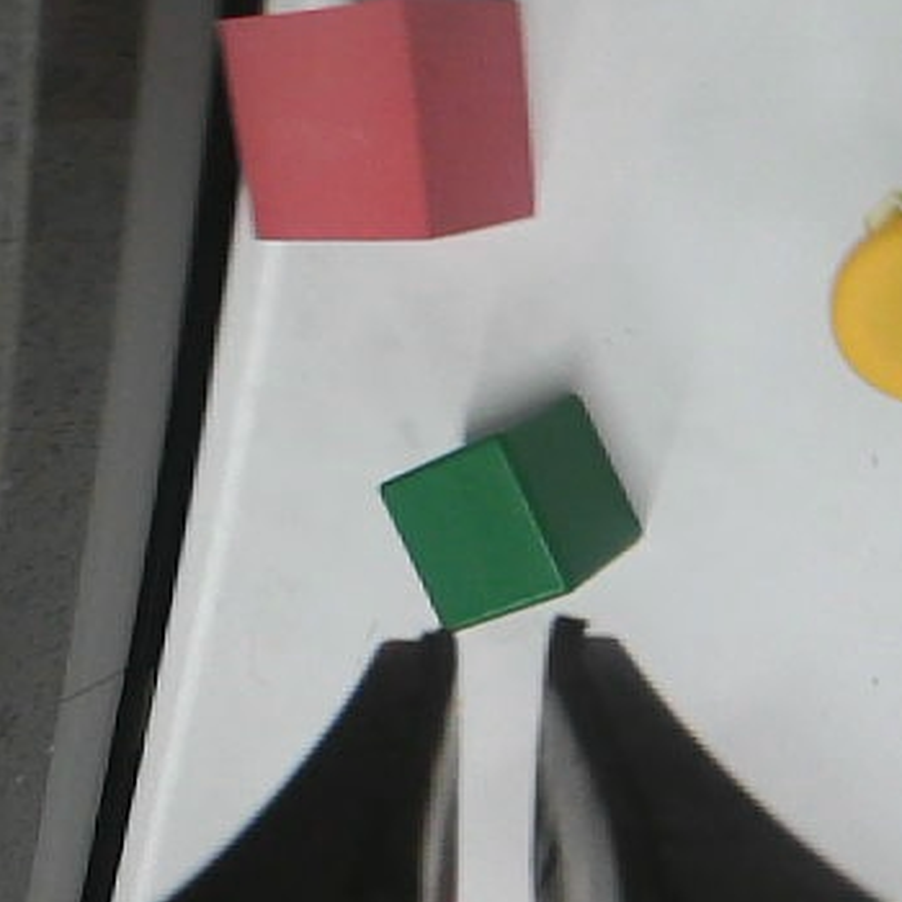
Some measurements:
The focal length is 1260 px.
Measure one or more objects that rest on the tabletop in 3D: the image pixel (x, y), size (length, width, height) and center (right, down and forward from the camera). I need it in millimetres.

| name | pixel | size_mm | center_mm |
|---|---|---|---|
| green cube | [514, 519] | [48, 47, 48] | [21, 16, 371] |

